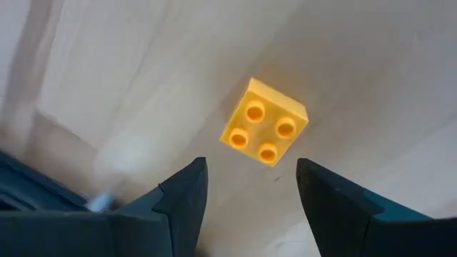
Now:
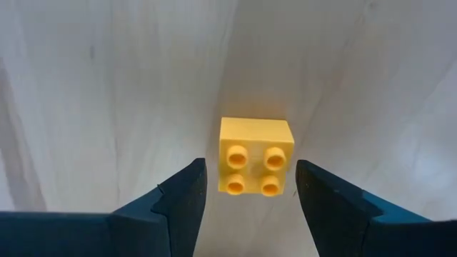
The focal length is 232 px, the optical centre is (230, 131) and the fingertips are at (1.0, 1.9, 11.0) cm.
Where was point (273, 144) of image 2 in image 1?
[289, 115]
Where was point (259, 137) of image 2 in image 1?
[280, 104]
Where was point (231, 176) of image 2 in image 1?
[239, 129]
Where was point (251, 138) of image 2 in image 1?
[273, 101]
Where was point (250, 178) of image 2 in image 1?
[253, 140]
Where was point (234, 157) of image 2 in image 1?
[252, 110]
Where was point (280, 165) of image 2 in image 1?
[289, 136]
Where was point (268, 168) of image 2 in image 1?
[276, 134]
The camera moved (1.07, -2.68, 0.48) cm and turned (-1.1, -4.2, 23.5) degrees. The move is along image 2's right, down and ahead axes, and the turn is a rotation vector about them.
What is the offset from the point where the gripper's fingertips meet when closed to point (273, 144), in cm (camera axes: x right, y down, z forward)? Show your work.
Same point in image 1: (289, 115)
Lens distortion: small
Without the rotation = (289, 115) rotated by (1.1, 4.2, -23.5) degrees = (295, 84)
Shift in y = 84 - 144 = -60 px
Pixels from centre = 84 - 131 = -47 px
Depth = (focal length * move down - pixels from centre * move ahead) / shift = (232 * (-2.68) - (-47) * 0.48) / (-60) = (-621.76 - (-22.56)) / (-60) = -599.2 / (-60) = 10.0 cm
Right of the camera = (x - centre x) * depth / focal length = (273 - 230) * 10.0 / 232 = 1.9 cm
Down from the camera = (y - centre y) * depth / focal length = (144 - 131) * 10.0 / 232 = 0.6 cm
From the fingertips = (right, down, depth) - fingertips = (1.9, 0.6, 10.0) - (1.0, 1.9, 11.0) = (0.9, -1.3, -1.0) cm
Between the fingers? maybe
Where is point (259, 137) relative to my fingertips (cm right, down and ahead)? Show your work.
Same point in image 1: (280, 104)
Lens distortion: small
Without the rotation = (280, 104) rotated by (1.1, 4.2, -23.5) degrees = (282, 78)
Shift in y = 78 - 137 = -59 px
Pixels from centre = 78 - 131 = -53 px
Depth = (focal length * move down - pixels from centre * move ahead) / shift = (232 * (-2.68) - (-53) * 0.48) / (-59) = (-621.76 - (-25.44)) / (-59) = -596.32 / (-59) = 10.1 cm
Right of the camera = (x - centre x) * depth / focal length = (259 - 230) * 10.1 / 232 = 1.3 cm
Down from the camera = (y - centre y) * depth / focal length = (137 - 131) * 10.1 / 232 = 0.3 cm
From the fingertips = (right, down, depth) - fingertips = (1.3, 0.3, 10.1) - (1.0, 1.9, 11.0) = (0.3, -1.6, -0.9) cm
Between the fingers? no
